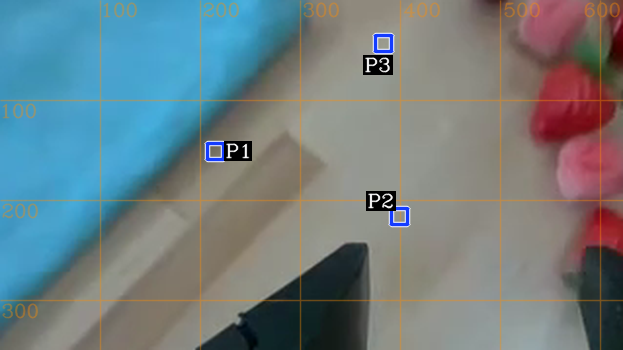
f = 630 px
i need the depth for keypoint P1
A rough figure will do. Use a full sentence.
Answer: The image puts keypoint P1 at a depth of 27 centimetres.
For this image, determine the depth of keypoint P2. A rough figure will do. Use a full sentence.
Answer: Keypoint P2 lies at roughly 26 centimetres from the camera.
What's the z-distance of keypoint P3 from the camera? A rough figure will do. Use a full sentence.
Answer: Seen from the camera, keypoint P3 lies at a depth of 28 centimetres.
